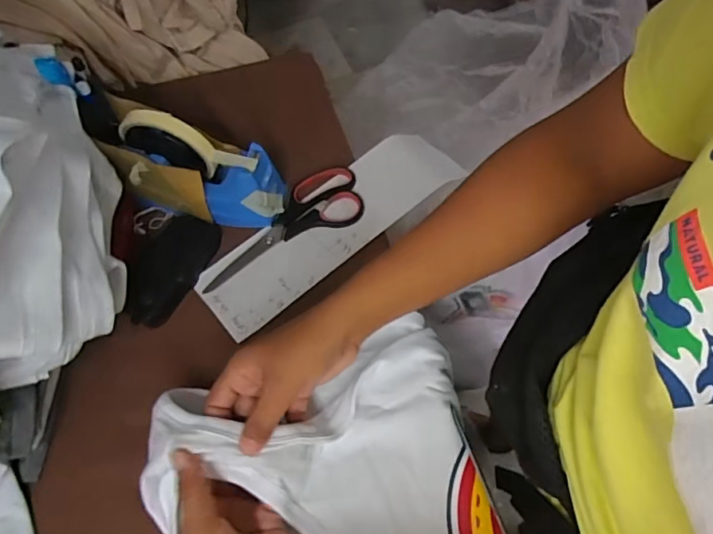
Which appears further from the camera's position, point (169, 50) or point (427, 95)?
point (427, 95)

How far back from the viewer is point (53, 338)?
0.348 m

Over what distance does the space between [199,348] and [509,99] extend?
1.810ft

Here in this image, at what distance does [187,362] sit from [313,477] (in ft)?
0.506

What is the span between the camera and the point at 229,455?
0.359 m

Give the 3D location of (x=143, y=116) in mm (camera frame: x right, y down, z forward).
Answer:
(-183, -129, 439)

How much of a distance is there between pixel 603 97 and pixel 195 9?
0.515 metres

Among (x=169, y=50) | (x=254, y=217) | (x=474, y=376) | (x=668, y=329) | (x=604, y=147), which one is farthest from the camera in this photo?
(x=474, y=376)

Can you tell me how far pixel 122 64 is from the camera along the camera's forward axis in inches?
22.33

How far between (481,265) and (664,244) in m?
0.161

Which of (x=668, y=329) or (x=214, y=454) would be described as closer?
(x=668, y=329)

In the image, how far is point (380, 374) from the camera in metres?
0.449

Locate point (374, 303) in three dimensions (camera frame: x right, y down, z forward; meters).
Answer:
(0.013, 0.026, 0.363)

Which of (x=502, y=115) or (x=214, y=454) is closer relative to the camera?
(x=214, y=454)

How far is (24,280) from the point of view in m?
0.335

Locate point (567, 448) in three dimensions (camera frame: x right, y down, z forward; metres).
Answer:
(0.133, 0.115, 0.323)

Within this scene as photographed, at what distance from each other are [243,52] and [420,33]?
0.348m

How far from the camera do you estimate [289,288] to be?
1.601 feet

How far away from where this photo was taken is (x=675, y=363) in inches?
8.57

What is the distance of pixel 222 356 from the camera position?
47.8 centimetres

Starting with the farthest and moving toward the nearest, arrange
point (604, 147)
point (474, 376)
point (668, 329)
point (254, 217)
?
point (474, 376)
point (254, 217)
point (604, 147)
point (668, 329)

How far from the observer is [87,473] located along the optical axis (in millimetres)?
415

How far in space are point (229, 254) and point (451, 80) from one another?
0.524m
